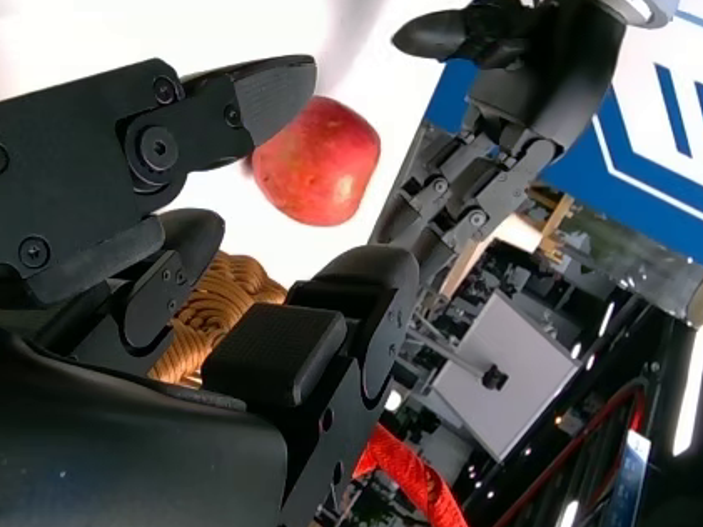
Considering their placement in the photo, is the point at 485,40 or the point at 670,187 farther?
the point at 670,187

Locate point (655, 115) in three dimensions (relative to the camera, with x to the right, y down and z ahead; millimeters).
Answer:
(527, -258, 1190)

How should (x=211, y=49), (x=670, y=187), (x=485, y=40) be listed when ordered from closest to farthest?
1. (x=211, y=49)
2. (x=485, y=40)
3. (x=670, y=187)

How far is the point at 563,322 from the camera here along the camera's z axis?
19.170 ft

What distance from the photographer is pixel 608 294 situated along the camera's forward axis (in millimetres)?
5862

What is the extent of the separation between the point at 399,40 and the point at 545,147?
0.095 m

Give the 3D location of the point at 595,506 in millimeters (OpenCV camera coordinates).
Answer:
(1759, 1764, 4942)

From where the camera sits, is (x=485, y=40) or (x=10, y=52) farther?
(x=485, y=40)

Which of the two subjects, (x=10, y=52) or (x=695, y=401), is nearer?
(x=10, y=52)

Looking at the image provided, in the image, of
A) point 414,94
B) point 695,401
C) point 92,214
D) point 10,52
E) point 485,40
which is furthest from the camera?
point 695,401

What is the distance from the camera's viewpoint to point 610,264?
1.878m

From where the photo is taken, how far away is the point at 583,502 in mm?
5112

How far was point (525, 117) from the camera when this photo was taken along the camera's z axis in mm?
348

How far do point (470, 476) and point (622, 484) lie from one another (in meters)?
1.356

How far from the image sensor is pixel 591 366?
5795mm

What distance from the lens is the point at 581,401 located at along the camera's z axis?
19.216 feet

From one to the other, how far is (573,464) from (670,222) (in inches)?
186.89

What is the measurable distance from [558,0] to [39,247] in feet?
1.136

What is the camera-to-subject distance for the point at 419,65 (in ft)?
2.015

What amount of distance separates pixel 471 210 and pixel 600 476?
5362 millimetres

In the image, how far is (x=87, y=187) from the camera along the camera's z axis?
7.8cm

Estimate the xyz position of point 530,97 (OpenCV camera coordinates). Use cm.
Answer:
(9.2, -8.6, 34.9)

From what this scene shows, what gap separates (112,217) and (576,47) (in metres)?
0.317
